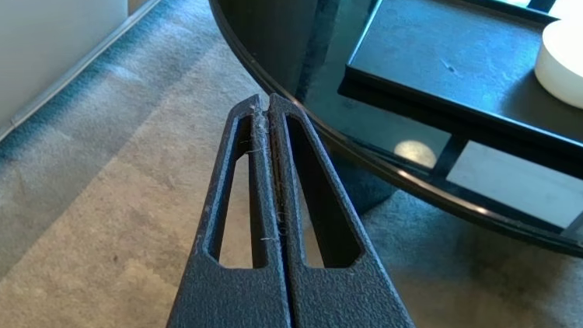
I'd like the distance from the camera to pixel (573,137). Reply in plain English.

In camera coordinates, pixel (573,137) has a depth of 570 mm.

Pixel (519,1) is how far from the camera? Reply in plain English.

The distance between the lens and pixel (519,1) is 758 mm.

whats closer to the camera pixel (427,173) or pixel (351,54)
Reply in plain English.

In the depth comparison of pixel (427,173) and pixel (351,54), the closer one is pixel (427,173).

